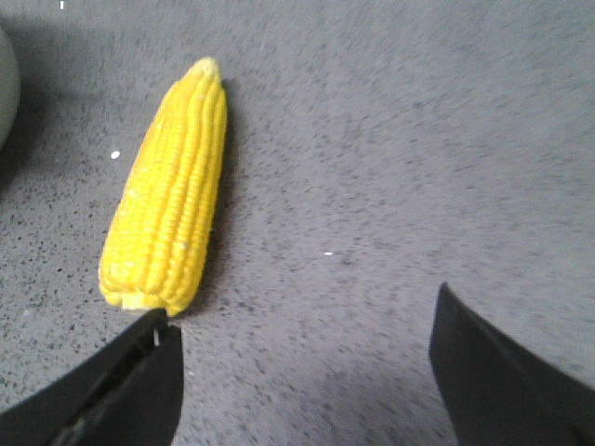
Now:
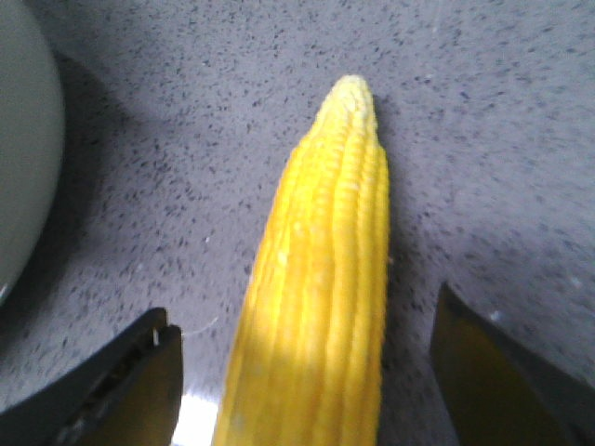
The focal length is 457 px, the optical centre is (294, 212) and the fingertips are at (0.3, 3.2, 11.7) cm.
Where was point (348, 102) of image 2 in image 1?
[202, 67]
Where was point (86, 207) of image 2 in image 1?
[31, 143]
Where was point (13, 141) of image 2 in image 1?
out of view
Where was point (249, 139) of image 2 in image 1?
[146, 102]
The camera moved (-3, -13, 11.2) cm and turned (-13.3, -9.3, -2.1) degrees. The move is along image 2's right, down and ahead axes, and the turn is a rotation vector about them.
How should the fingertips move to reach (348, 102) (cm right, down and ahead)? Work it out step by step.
Same point in image 1: (202, 67)
Lens distortion: small
With the camera's turn undone = (202, 67) rotated by (13.3, 9.3, 2.1) degrees = (280, -60)
Shift in y = -60 − 102 = -162 px
Pixels from centre = -60 − 212 = -272 px
Depth = (focal length × move down − pixels from centre × move ahead) / shift = (457 × (-13) − (-272) × 11.2) / (-162) = (-5941 − (-3046.4)) / (-162) = -2894.6 / (-162) = 17.9 cm
Right of the camera = (x − centre x) × depth / focal length = (348 − 294) × 17.9 / 457 = 2.1 cm
Down from the camera = (y − centre y) × depth / focal length = (102 − 212) × 17.9 / 457 = -4.3 cm
From the fingertips = (right, down, depth) − fingertips = (2.1, -4.3, 17.9) − (0.3, 3.2, 11.7) = (1.8, -7.5, 6.2) cm
If I closed now, would that point be between the fingertips? no
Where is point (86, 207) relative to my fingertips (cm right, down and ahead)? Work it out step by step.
Same point in image 1: (31, 143)
Lens distortion: small
With the camera's turn undone = (31, 143) rotated by (13.3, 9.3, 2.1) degrees = (114, 30)
Shift in y = 30 − 207 = -177 px
Pixels from centre = 30 − 212 = -182 px
Depth = (focal length × move down − pixels from centre × move ahead) / shift = (457 × (-13) − (-182) × 11.2) / (-177) = (-5941 − (-2038.4)) / (-177) = -3902.6 / (-177) = 22.0 cm
Right of the camera = (x − centre x) × depth / focal length = (86 − 294) × 22.0 / 457 = -10.0 cm
Down from the camera = (y − centre y) × depth / focal length = (207 − 212) × 22.0 / 457 = -0.2 cm
From the fingertips = (right, down, depth) − fingertips = (-10.0, -0.2, 22.0) − (0.3, 3.2, 11.7) = (-10.3, -3.4, 10.3) cm
If I closed now, would that point be between the fingertips? no
